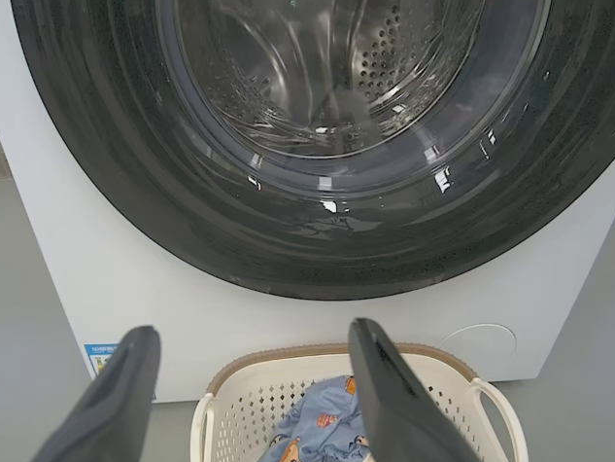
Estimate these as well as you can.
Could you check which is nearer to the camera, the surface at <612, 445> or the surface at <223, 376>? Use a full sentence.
In the depth comparison of the surface at <612, 445> and the surface at <223, 376>, the closer one is the surface at <223, 376>.
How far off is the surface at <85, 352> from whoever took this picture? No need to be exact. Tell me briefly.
The surface at <85, 352> sits 20 inches from the camera.
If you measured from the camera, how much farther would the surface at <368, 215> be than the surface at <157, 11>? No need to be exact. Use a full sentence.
The distance from the camera to the surface at <368, 215> exceeds that to the surface at <157, 11> by 3 inches.
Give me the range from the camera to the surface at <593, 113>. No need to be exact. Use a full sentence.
The surface at <593, 113> has a depth from the camera of 15 inches.
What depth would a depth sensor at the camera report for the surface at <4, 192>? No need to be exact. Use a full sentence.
Relative to the camera, the surface at <4, 192> sits at a depth of 41 inches.
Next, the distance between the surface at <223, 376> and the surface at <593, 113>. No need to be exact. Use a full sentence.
The segment joining the surface at <223, 376> and the surface at <593, 113> has a length of 15 inches.
